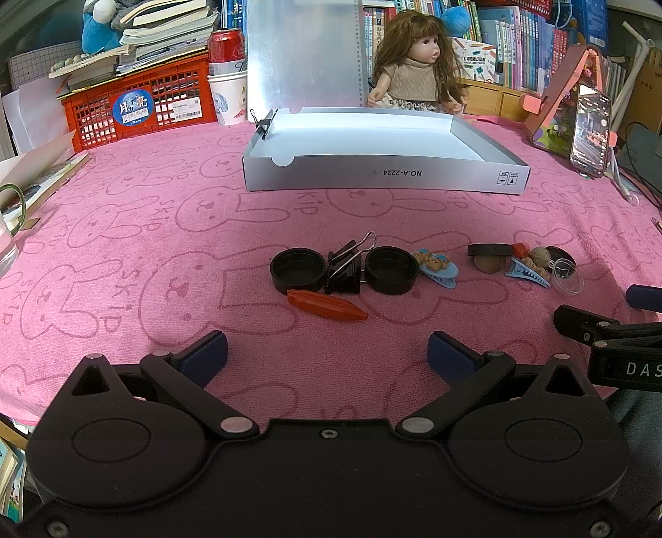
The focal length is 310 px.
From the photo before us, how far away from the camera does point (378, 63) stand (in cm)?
50.0

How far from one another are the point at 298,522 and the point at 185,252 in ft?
0.698

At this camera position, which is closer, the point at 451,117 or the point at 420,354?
the point at 420,354

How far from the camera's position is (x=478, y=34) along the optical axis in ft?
1.751

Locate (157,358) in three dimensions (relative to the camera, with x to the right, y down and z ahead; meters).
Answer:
(-0.056, 0.032, 0.086)

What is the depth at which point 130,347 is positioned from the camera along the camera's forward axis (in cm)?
15.1

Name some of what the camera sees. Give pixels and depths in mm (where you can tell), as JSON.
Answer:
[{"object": "red crate", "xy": [137, 104], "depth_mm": 492}, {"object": "open white box", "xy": [385, 178], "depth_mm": 282}, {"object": "black binder clip", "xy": [346, 269], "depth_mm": 185}, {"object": "blue bear hair clip", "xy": [439, 268], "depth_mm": 187}, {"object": "glass", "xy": [6, 244]}]

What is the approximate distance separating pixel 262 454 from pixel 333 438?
0.016 metres

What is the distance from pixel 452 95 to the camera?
511 millimetres

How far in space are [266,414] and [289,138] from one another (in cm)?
36.4

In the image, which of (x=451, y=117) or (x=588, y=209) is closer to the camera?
(x=588, y=209)

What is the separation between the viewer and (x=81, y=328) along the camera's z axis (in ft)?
0.511

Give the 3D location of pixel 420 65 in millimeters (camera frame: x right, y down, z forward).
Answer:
(170, -363, 473)

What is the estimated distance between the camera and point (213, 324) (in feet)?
0.548

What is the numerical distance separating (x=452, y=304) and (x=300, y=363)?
3.87 inches

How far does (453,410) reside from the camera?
6.5 cm

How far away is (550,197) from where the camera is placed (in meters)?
0.308

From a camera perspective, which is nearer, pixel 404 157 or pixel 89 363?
pixel 89 363
